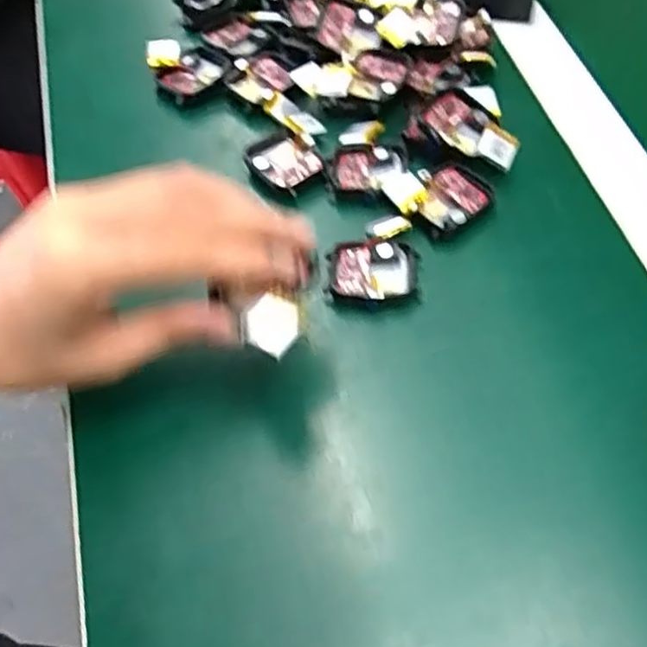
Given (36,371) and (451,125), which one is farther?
(451,125)

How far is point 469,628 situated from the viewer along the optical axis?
0.24 meters

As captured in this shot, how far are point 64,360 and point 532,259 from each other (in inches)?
9.32

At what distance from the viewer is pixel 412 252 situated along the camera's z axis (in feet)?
1.11

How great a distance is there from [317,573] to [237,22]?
14.59 inches

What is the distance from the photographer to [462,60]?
16.36 inches

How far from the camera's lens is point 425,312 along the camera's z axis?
1.072 feet

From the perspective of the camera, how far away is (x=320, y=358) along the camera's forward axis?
31.2 cm

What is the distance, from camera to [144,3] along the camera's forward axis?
493mm

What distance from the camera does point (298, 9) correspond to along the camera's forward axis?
455mm

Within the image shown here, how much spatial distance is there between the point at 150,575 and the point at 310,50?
1.091 feet

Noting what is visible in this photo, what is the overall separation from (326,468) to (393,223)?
138 mm

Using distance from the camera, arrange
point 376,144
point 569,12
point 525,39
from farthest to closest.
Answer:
point 569,12, point 525,39, point 376,144

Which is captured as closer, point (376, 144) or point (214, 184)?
point (214, 184)

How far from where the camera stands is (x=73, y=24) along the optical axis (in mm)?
499

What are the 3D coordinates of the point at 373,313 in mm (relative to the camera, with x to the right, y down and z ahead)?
(26, -4, 329)

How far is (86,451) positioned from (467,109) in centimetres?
27.6

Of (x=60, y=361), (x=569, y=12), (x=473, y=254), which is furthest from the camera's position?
(x=569, y=12)

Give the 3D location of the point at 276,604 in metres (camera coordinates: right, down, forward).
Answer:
(-0.019, 0.115, 0.249)

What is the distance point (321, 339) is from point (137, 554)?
5.14 inches

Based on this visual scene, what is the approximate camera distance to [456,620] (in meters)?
0.24

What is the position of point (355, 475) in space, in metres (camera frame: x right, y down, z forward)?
(0.015, 0.068, 0.277)

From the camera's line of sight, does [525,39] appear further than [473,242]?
Yes
